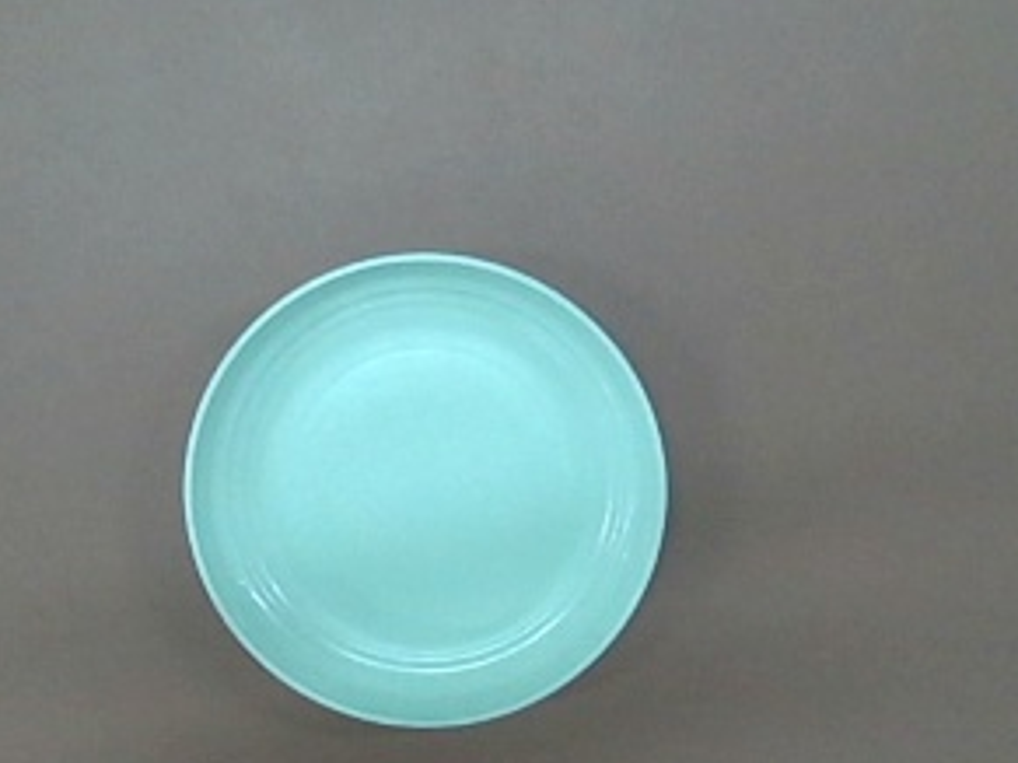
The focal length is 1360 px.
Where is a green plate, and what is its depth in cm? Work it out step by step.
Position in the image: (421, 456)
Edge pixels: (257, 322), (594, 659)
Size in the image = √((594 - 257)² + (659 - 322)²) = 477 px
Real size ≈ 19.6 cm
Distance = focal length · real size / size in the image = 1360 · 19.6 / 477 = 55.9 cm
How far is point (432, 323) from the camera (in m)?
0.560
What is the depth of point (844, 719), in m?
0.604
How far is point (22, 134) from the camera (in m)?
0.553
